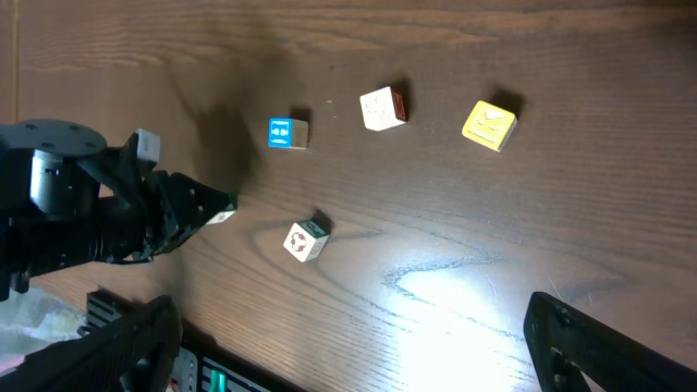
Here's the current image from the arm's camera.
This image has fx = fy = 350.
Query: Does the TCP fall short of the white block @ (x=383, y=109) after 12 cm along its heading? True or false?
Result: true
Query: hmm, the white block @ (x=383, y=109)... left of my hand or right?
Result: right
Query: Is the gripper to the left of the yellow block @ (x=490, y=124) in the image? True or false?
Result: true
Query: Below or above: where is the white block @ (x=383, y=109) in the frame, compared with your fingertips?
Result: above
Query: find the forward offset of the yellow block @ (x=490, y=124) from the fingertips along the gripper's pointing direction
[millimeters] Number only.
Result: 196
